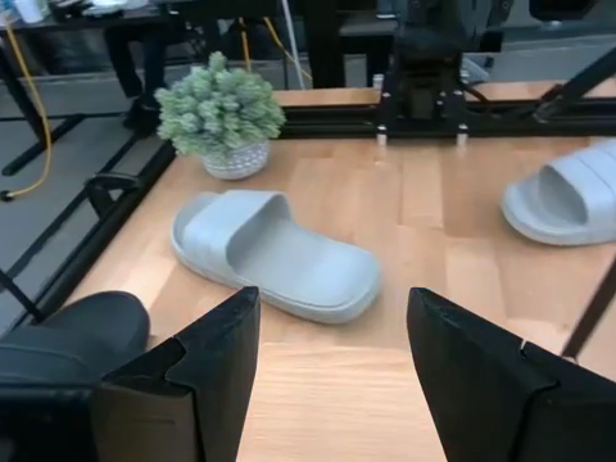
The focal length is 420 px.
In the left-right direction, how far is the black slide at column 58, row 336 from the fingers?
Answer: Relative to the jaws, the side-to-side position of the black slide at column 58, row 336 is 17.3 cm left.
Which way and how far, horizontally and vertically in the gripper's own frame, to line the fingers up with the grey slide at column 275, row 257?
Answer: The alignment correction needed for the grey slide at column 275, row 257 in the end effector's frame is 3.5 cm left and 10.4 cm down.
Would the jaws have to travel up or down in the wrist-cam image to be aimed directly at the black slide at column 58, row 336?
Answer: Going by the hand-eye camera, the hand must shift toward the black slide at column 58, row 336 down.
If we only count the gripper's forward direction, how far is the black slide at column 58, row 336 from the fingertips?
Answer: For the fingertips to be even with the black slide at column 58, row 336, the arm must advance 14.0 cm.
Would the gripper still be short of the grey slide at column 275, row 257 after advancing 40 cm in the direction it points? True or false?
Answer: false
